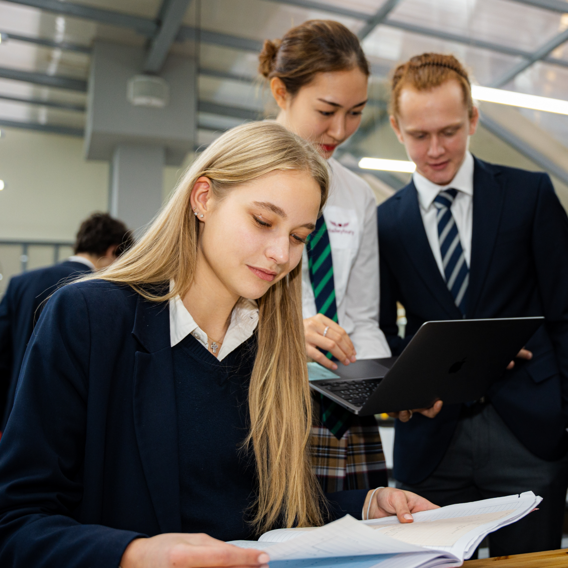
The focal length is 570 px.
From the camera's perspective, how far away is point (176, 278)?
1.11 metres

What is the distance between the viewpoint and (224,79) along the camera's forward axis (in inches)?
139

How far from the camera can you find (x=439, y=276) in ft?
5.72

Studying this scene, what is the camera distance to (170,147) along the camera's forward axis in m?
6.06

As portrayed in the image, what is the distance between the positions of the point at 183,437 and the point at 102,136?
17.2 ft

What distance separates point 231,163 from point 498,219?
0.98m

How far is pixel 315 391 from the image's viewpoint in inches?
55.4

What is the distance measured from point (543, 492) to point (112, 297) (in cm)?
133

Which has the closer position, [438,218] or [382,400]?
[382,400]

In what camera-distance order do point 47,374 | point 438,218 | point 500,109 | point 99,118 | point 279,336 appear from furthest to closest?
point 99,118 > point 500,109 > point 438,218 > point 279,336 > point 47,374

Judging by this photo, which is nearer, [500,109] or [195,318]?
[195,318]

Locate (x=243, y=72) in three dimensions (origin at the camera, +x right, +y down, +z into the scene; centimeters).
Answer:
(-24, -125, 338)

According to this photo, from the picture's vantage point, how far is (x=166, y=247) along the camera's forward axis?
43.8 inches

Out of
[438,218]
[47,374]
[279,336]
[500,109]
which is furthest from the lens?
[500,109]

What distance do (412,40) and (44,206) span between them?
4.15 metres

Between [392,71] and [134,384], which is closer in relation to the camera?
[134,384]

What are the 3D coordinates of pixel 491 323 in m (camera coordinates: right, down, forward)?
(0.45, 0.08, 1.23)

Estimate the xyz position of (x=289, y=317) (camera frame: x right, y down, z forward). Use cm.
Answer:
(1, 8, 128)

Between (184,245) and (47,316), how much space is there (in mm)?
305

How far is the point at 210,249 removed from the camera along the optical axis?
1.12 meters

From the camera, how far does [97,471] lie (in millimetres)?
889

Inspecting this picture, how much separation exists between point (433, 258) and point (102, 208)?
5235 millimetres

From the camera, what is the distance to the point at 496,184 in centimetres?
181
